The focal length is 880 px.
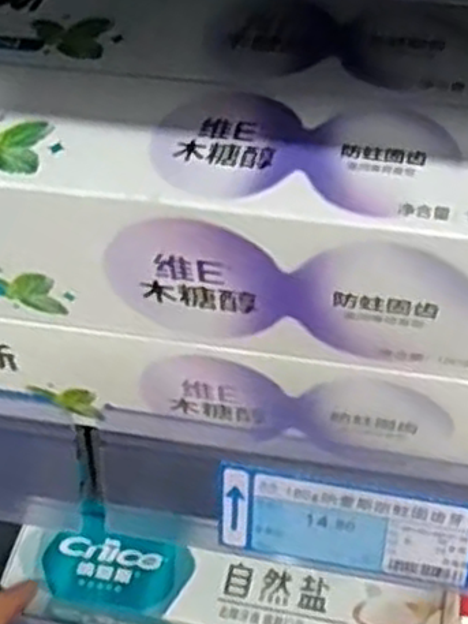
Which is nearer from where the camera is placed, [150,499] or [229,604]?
[150,499]

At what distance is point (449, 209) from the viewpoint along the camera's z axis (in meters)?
0.19

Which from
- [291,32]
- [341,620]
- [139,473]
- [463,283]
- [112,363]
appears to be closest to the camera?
[463,283]

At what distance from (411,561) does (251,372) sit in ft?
0.31

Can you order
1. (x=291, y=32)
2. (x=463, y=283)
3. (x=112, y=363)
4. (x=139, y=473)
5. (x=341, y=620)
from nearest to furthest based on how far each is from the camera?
(x=463, y=283)
(x=291, y=32)
(x=112, y=363)
(x=139, y=473)
(x=341, y=620)

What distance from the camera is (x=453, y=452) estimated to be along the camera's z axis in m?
0.26

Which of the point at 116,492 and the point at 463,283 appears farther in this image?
the point at 116,492

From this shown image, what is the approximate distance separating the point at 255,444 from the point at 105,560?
0.662 ft

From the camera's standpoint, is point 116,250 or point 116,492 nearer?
point 116,250

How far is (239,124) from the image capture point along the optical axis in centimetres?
20.8

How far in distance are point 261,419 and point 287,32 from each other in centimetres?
11.2

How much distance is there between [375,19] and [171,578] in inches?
11.94

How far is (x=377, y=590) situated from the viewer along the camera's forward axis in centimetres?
42.6

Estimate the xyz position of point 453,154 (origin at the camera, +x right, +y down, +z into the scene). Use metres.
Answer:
(0.050, -0.036, 0.196)

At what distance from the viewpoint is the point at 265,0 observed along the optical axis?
241 mm

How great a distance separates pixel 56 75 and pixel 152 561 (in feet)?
0.94

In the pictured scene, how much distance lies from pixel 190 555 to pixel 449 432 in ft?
0.74

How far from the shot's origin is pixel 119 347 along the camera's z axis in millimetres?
249

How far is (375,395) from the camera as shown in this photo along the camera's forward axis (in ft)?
0.79

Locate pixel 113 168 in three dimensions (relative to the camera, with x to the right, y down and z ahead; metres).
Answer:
(-0.028, -0.033, 0.203)

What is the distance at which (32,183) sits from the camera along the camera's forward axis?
0.20 meters

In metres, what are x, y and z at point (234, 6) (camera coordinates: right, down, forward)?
(0.000, -0.085, 0.241)

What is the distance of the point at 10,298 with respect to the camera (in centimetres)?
23.8
